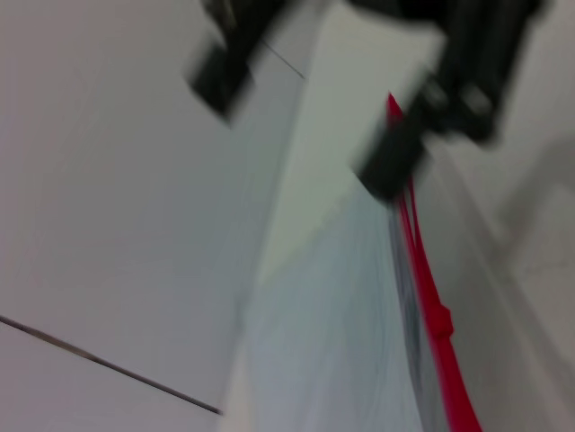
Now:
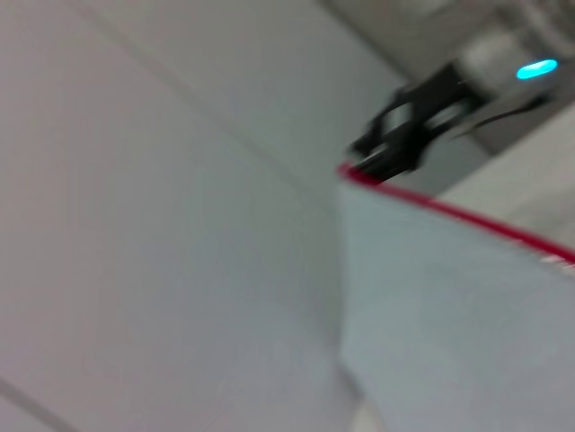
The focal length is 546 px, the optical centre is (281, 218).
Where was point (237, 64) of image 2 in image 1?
out of view
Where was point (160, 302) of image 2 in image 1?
[25, 114]
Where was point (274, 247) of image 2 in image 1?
[164, 47]
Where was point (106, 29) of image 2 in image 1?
out of view
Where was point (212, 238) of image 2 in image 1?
[83, 35]
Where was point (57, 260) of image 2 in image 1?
out of view
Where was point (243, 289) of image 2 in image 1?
[130, 97]
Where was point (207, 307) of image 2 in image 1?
[88, 119]
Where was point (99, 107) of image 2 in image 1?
out of view
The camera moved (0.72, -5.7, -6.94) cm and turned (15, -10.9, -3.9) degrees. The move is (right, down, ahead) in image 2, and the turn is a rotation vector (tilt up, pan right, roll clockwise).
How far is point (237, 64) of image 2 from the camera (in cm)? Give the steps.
Match in image 1: out of view, so can't triangulate
Depth by eye ≈ 72.5 cm
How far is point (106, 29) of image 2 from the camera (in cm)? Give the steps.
Match in image 1: out of view, so can't triangulate
Depth by eye ≈ 64.9 cm
